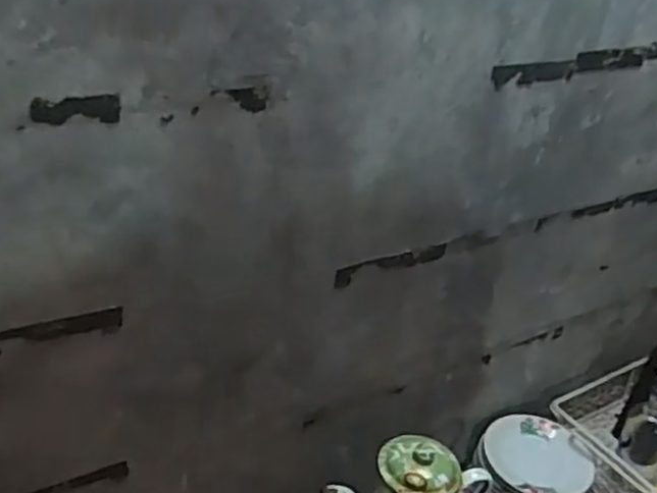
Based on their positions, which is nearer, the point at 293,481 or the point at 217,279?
the point at 217,279

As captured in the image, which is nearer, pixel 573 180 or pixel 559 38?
pixel 559 38

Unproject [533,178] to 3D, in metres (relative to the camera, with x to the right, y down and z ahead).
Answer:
(0.241, -0.080, 0.846)

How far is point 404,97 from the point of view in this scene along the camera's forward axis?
2.204ft

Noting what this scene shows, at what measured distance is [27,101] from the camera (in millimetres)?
497

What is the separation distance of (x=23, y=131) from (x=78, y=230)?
8.9 cm

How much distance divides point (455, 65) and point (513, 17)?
0.075 metres

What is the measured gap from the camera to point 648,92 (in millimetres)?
876

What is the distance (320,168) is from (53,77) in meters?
0.247

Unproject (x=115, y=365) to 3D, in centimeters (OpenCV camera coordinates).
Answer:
(-19.0, 10.6, 64.6)

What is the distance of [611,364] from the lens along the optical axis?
120.1 centimetres

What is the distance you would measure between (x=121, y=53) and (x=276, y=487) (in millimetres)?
542

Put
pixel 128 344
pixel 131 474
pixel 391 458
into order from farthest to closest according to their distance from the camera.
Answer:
pixel 391 458
pixel 131 474
pixel 128 344

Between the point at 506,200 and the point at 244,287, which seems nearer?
the point at 244,287

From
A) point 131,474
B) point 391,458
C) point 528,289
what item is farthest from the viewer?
point 528,289

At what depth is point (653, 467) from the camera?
103.8 cm

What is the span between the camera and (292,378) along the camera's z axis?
779mm

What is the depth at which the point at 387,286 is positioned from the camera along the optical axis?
795 mm

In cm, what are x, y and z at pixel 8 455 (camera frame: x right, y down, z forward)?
(-27.9, 18.3, 63.3)

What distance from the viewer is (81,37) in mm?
493

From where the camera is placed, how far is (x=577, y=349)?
1.141 m

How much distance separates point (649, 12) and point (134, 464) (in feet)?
2.420

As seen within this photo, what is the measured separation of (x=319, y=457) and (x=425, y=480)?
0.136 metres
